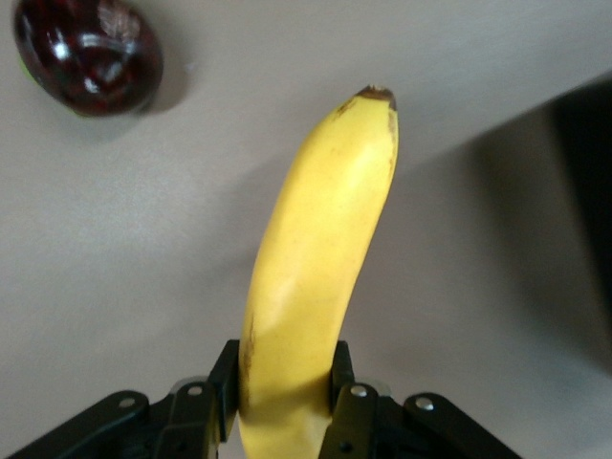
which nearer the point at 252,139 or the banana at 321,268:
The banana at 321,268
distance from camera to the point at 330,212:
11.6 cm
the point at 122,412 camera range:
10.4 cm
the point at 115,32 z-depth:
16.3 cm
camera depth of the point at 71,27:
15.9 cm
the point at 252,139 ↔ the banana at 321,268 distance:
12.8 cm
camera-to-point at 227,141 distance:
22.1 cm
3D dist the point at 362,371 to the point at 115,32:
24.3 cm
